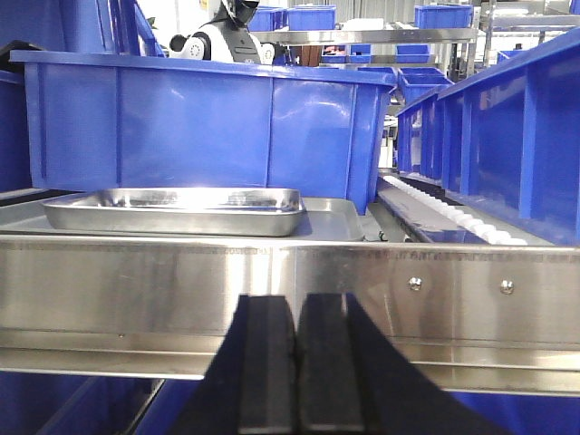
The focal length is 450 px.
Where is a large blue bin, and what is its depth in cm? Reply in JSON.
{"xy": [120, 121], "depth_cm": 55.7}
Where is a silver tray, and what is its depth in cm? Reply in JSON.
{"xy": [161, 217], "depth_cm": 36.4}
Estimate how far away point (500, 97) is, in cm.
51.8
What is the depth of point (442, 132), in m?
0.799
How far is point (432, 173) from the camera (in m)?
0.890
